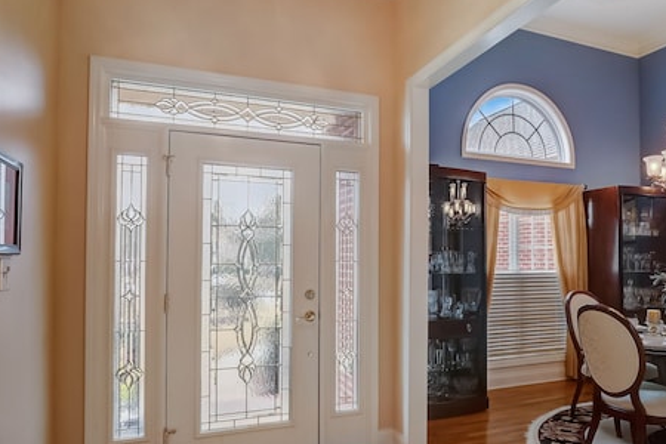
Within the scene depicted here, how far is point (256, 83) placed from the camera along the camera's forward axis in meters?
3.22

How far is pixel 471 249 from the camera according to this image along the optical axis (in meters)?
4.21

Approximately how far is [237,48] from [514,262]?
3.46m

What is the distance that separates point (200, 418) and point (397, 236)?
1806 millimetres

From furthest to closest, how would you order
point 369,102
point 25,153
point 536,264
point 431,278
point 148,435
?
point 536,264 → point 431,278 → point 369,102 → point 148,435 → point 25,153

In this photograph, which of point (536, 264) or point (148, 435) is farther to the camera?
point (536, 264)

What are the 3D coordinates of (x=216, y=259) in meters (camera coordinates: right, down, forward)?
(-0.74, 0.25, 3.09)

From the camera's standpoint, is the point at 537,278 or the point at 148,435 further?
the point at 537,278

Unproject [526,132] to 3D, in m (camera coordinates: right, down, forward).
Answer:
(2.21, -1.02, 5.03)

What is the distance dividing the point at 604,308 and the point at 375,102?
2151 mm

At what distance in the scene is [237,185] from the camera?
3.16 meters

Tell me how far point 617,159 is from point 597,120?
0.54 m

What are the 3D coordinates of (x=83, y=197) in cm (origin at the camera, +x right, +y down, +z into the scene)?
(-144, -13, 289)

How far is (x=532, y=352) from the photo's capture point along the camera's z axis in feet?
15.5

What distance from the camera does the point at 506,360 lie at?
4641mm

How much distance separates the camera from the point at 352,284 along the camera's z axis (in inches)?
131

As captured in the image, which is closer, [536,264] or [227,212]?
[227,212]

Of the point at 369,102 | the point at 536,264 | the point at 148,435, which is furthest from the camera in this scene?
the point at 536,264

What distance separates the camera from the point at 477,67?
15.6 feet

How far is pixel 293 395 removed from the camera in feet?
10.3

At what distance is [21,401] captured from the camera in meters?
2.16

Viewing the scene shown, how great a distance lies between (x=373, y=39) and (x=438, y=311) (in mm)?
2368

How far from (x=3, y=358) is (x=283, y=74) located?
227 centimetres
